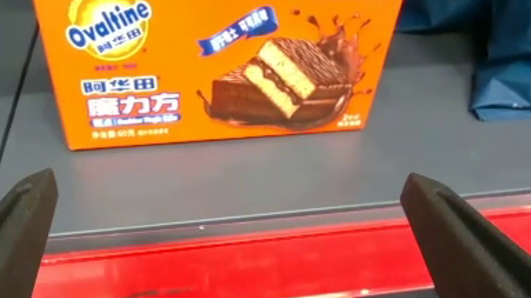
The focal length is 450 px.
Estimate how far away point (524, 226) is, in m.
0.238
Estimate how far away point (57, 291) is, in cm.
22.2
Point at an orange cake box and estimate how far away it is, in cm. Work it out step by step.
Location: (213, 46)
Endpoints: (46, 50), (386, 50)
Span in the image = 386 − 46 = 340 px
Real span ≈ 18.0 cm
Distance from the camera = focal length × real span ÷ span in the image = 450 × 18.0 ÷ 340 = 23.8 cm
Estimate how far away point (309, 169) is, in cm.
25.3
